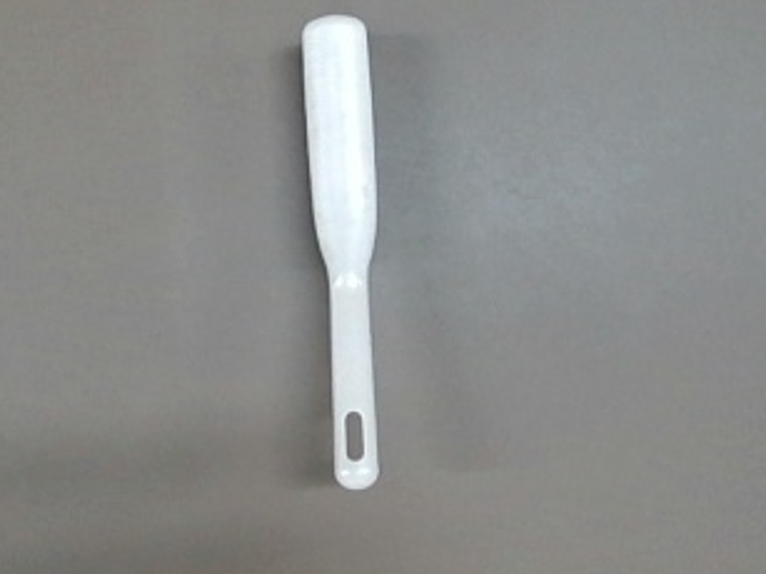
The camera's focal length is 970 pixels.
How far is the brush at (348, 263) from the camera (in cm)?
55.9
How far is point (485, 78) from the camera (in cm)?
61.3
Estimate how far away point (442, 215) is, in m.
0.62
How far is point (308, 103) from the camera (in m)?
0.57
